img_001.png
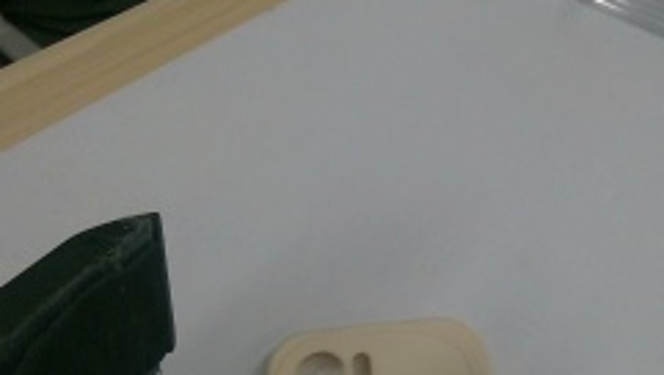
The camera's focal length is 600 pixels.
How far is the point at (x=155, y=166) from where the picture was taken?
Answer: About 310 mm
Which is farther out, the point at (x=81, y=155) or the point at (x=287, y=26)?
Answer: The point at (x=287, y=26)
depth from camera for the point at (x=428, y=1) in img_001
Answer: About 399 mm
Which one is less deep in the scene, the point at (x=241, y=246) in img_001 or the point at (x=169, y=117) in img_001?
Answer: The point at (x=241, y=246) in img_001
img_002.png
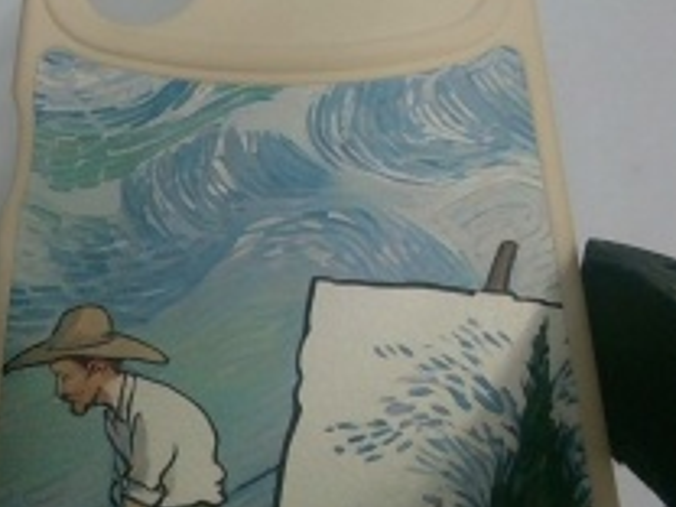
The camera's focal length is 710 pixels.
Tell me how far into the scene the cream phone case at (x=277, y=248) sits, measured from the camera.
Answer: About 86 mm
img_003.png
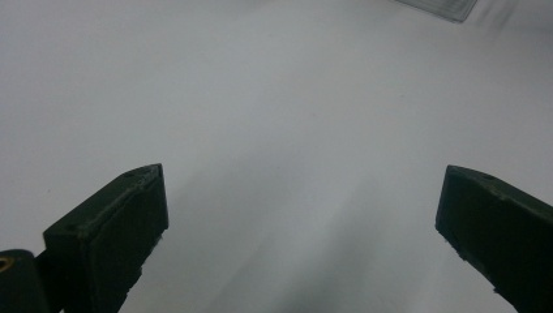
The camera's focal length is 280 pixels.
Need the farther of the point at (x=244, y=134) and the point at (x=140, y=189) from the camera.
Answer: The point at (x=244, y=134)
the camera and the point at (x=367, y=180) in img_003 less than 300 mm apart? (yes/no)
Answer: Yes
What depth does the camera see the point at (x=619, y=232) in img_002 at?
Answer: About 182 mm
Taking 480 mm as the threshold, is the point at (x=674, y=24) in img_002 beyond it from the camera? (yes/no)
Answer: No
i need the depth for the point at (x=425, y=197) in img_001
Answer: About 290 mm
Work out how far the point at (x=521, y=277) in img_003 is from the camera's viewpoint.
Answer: About 67 mm
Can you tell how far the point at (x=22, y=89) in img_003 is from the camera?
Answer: About 205 mm
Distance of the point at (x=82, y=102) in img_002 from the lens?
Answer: About 89 mm
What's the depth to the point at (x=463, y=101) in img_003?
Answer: About 220 mm
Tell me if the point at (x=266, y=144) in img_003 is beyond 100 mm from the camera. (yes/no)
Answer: Yes
